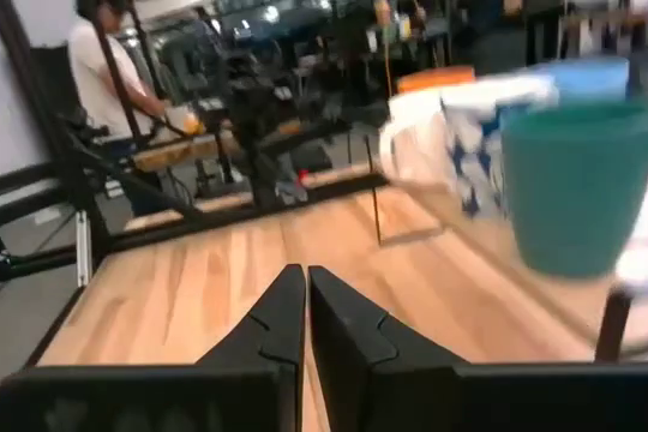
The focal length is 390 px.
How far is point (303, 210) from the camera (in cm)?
80.4
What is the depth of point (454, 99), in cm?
31.6
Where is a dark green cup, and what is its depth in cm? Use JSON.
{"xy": [580, 148], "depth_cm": 21.0}
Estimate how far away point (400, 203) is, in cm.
74.1
